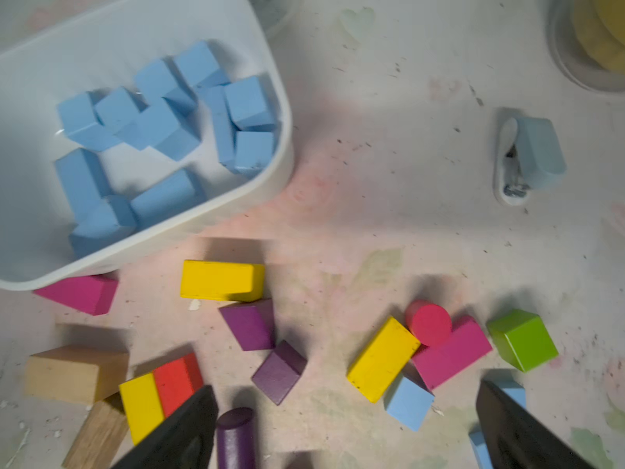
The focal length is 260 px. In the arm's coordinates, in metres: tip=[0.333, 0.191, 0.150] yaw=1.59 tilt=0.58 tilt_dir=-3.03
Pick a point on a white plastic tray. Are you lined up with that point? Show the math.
White plastic tray: pixel (88, 54)
Where the gripper would land: (352, 324)
Error right in the picture ≈ -0.218 m
Error up in the picture ≈ 0.207 m
Picture right, in the arm's axes = (cos(yaw), sin(yaw)) = (cos(1.59), sin(1.59)) = (-0.019, 1.000)
Picture up, in the arm's axes = (-sin(yaw), cos(yaw)) = (-1.000, -0.019)
Move = error right × picture right + error up × picture up = -0.218 × (-0.019, 1.000) + 0.207 × (-1.000, -0.019) = (-0.203, -0.222) m
New position = tip + move = (0.333, 0.191) + (-0.203, -0.222) = (0.130, -0.031) m
Distance to move = √((-0.203)² + (-0.222)²) = 0.301 m
Lined up (within 0.02 m)? 0.301 ≥ 0.02, so no
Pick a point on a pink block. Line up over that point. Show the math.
Pink block: pixel (442, 360)
Where the gripper would land: (352, 324)
Error right in the picture ≈ 0.073 m
Error up in the picture ≈ -0.022 m
Picture right, in the arm's axes = (cos(yaw), sin(yaw)) = (cos(1.59), sin(1.59)) = (-0.019, 1.000)
Picture up, in the arm's axes = (-sin(yaw), cos(yaw)) = (-1.000, -0.019)
Move = error right × picture right + error up × picture up = 0.073 × (-0.019, 1.000) + (-0.022) × (-1.000, -0.019) = (0.021, 0.073) m
New position = tip + move = (0.333, 0.191) + (0.021, 0.073) = (0.354, 0.264) m
Distance to move = √(0.021² + 0.073²) = 0.076 m
Lined up before the move (within 0.02 m)? 0.076 ≥ 0.02, so no
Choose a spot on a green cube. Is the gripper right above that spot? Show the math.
Green cube: pixel (520, 336)
Where the gripper would land: (352, 324)
Error right in the picture ≈ 0.127 m
Error up in the picture ≈ -0.001 m
Picture right, in the arm's axes = (cos(yaw), sin(yaw)) = (cos(1.59), sin(1.59)) = (-0.019, 1.000)
Picture up, in the arm's axes = (-sin(yaw), cos(yaw)) = (-1.000, -0.019)
Move = error right × picture right + error up × picture up = 0.127 × (-0.019, 1.000) + (-0.001) × (-1.000, -0.019) = (-0.001, 0.127) m
New position = tip + move = (0.333, 0.191) + (-0.001, 0.127) = (0.332, 0.318) m
Distance to move = √((-0.001)² + 0.127²) = 0.127 m
Lined up (within 0.02 m)? 0.127 ≥ 0.02, so no
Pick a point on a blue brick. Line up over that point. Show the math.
Blue brick: pixel (80, 171)
Where the gripper would land: (352, 324)
Error right in the picture ≈ -0.246 m
Error up in the picture ≈ 0.125 m
Picture right, in the arm's axes = (cos(yaw), sin(yaw)) = (cos(1.59), sin(1.59)) = (-0.019, 1.000)
Picture up, in the arm's axes = (-sin(yaw), cos(yaw)) = (-1.000, -0.019)
Move = error right × picture right + error up × picture up = -0.246 × (-0.019, 1.000) + 0.125 × (-1.000, -0.019) = (-0.120, -0.248) m
New position = tip + move = (0.333, 0.191) + (-0.120, -0.248) = (0.213, -0.057) m
Distance to move = √((-0.120)² + (-0.248)²) = 0.276 m
Lined up before the move (within 0.02 m)? 0.276 ≥ 0.02, so no
